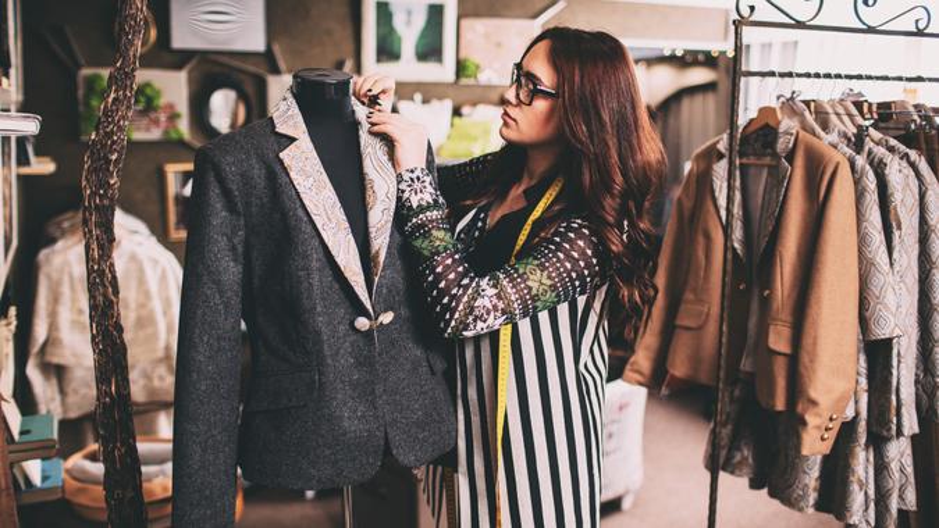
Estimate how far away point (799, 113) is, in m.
2.09
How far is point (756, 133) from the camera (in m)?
2.13
